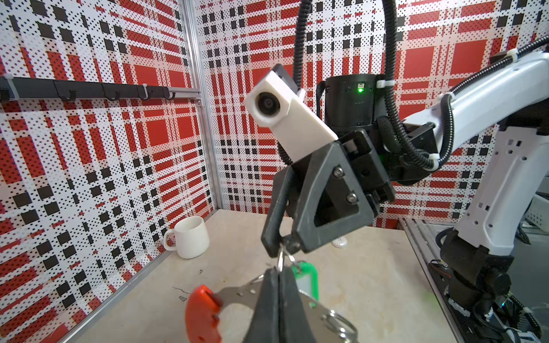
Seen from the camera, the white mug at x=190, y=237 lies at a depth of 555mm.
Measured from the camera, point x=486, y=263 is 325mm away.
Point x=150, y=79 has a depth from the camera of 570mm.
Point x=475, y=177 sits 585mm from the camera.
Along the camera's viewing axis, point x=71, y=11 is 392mm out.
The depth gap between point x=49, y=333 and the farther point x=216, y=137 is 413mm.
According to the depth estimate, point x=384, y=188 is 163mm from the camera.
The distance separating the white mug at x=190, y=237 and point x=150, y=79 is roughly 449mm.
